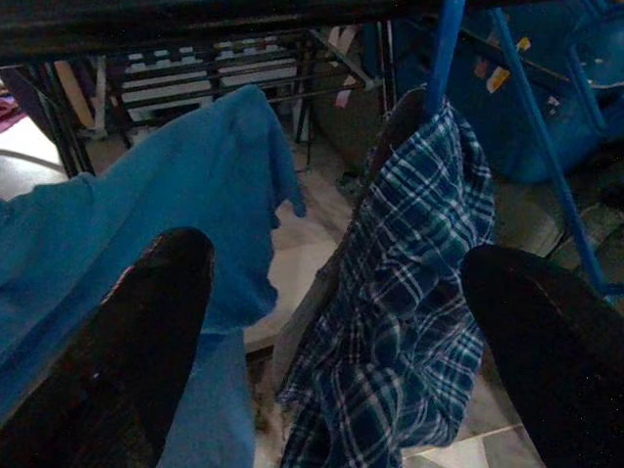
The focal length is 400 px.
Query: In this picture, how far from the camera is the spot at column 270, row 440? In cm, please.
Result: 80.0 cm
Query: Which has more distance from the camera: the spot at column 517, row 242 or the spot at column 113, row 324?
Result: The spot at column 517, row 242
Query: distance from camera to the spot at column 518, row 403? In cm, please.
Result: 7.7 cm
Query: Of the spot at column 202, row 254 and the spot at column 421, row 280, which is a longer way from the camera?
Result: The spot at column 421, row 280
Query: What depth does the camera see the spot at column 448, row 144 at? In cm, please.
Result: 18.6 cm
Query: Measure the straight-line distance from the spot at column 202, row 254 to the spot at column 270, row 440. In cm, please.
Result: 82.6 cm
Query: How much distance lies between the spot at column 448, row 144 and the spot at column 113, row 324, point to point? In cm, please.
Result: 16.7 cm
Query: How long would a straight line from the spot at column 517, row 242 to the spot at column 421, row 280 be? In cm, please.
Result: 63.9 cm
